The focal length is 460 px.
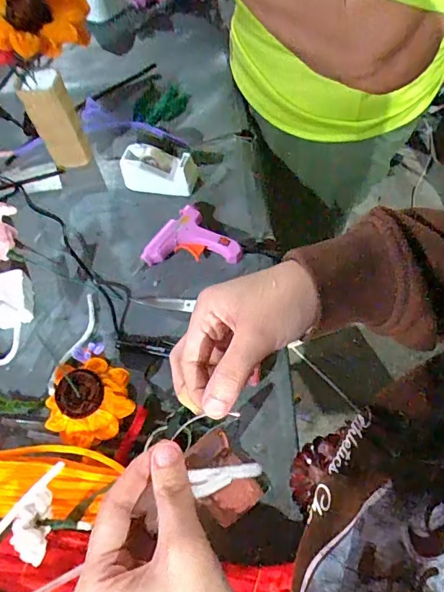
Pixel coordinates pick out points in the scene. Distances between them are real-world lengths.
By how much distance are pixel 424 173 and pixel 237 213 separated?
1261mm

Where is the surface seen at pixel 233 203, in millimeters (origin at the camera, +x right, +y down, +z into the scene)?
(16, -130, 641)

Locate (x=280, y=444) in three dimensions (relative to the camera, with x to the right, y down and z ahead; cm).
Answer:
(6.5, 16.5, 50.8)

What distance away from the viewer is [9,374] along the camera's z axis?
54.5 cm

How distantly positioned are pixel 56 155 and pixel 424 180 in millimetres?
1390

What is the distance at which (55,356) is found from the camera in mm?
561

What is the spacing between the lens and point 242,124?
0.71 m

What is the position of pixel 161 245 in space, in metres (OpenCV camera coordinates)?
(-0.080, -0.067, 0.603)

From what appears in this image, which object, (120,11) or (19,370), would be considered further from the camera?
(120,11)

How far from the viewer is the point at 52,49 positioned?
473mm

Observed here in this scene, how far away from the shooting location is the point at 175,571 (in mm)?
206

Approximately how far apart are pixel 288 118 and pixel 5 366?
49.6 centimetres

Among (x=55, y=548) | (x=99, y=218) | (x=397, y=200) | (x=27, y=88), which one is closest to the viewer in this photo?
(x=55, y=548)

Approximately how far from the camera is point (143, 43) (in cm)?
80.6

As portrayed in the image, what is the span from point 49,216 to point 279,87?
0.36 meters

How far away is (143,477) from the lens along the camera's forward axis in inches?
9.69

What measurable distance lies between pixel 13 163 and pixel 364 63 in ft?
1.69

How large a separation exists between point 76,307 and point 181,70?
17.76 inches

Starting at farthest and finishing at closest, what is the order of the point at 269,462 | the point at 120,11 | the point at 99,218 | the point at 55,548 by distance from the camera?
the point at 120,11 > the point at 99,218 > the point at 269,462 > the point at 55,548

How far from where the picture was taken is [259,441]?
0.51 m

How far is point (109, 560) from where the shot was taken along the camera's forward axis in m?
0.22

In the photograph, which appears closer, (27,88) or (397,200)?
(27,88)
